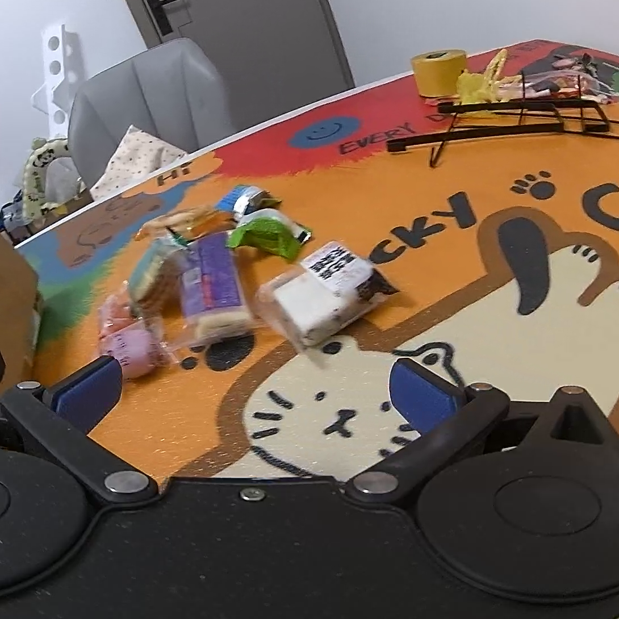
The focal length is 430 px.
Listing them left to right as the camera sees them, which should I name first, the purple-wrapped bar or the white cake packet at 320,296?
the purple-wrapped bar

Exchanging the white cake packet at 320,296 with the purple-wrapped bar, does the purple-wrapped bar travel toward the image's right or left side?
right

